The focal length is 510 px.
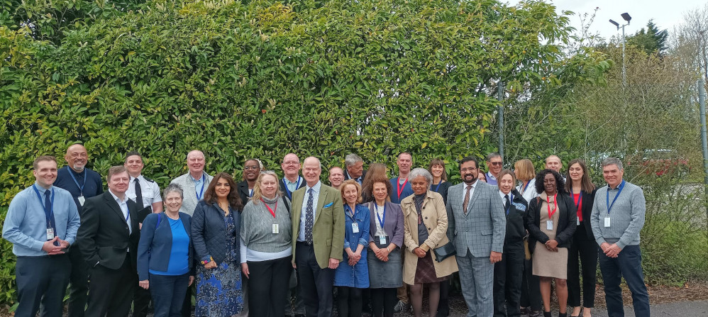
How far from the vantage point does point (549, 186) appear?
19.1 feet

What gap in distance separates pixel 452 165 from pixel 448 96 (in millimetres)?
907

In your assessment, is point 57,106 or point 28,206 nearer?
point 28,206

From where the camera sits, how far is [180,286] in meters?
4.96

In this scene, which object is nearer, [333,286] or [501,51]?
[333,286]

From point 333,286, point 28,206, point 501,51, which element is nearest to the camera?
point 28,206

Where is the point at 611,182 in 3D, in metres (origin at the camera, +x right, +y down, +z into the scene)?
(2.80, 0.26, 5.52)

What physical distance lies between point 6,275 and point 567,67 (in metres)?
7.58

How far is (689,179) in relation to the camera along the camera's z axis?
7.45 meters

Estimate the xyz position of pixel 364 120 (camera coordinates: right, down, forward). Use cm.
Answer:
(13, -49, 655)

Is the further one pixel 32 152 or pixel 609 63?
pixel 609 63

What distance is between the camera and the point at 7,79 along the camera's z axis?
5.85 meters

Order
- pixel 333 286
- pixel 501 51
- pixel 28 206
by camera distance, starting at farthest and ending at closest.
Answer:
pixel 501 51
pixel 333 286
pixel 28 206

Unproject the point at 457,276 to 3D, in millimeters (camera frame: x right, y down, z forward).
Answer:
(1351, 1541, 6637)

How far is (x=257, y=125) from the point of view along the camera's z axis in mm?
6191

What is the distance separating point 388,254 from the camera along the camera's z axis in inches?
216

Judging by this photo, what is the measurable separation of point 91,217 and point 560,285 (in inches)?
198

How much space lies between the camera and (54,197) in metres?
4.96

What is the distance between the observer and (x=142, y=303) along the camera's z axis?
217 inches

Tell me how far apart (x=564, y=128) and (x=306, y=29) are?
3.87 m

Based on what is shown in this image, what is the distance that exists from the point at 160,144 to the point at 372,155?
258 centimetres

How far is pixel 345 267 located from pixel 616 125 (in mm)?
4719

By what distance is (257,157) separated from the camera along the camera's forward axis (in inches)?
246
